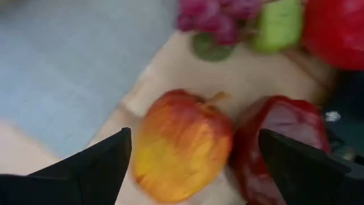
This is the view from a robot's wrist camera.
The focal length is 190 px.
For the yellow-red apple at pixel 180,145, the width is 3.1 inches.
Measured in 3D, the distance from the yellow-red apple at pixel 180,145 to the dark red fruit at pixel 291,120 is 3.3 inches.
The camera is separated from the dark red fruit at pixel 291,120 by 5.4 inches.
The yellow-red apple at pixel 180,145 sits 5.0 inches from the camera.
